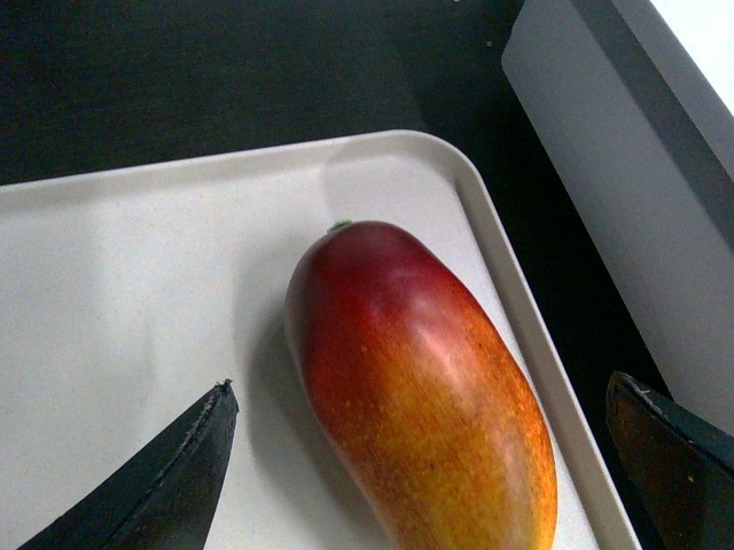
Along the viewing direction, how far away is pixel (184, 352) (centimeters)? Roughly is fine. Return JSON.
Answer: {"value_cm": 17}
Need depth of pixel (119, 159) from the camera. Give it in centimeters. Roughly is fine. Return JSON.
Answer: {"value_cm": 20}
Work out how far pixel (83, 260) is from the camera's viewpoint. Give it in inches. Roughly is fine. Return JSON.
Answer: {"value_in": 7}
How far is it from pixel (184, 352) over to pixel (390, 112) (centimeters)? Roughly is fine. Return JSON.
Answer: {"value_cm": 15}
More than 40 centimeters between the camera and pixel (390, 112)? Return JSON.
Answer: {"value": false}
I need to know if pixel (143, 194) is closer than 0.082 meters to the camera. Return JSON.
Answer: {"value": false}
